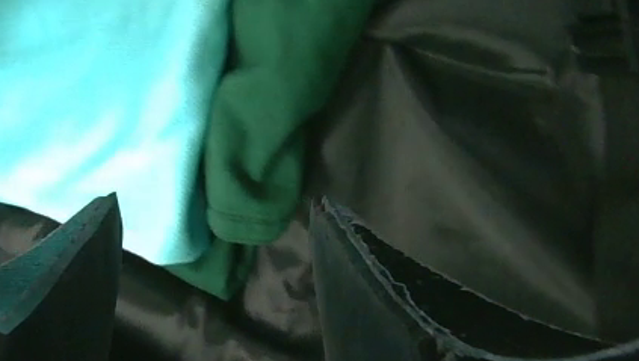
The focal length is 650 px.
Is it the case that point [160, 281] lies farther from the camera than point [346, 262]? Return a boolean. True
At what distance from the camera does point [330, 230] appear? 12.2 cm
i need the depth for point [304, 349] 24.0 cm
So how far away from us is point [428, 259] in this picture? 23.8 cm
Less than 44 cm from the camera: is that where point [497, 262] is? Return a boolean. True
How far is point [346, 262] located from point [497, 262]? 13.5 cm
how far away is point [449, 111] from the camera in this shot 23.3 cm
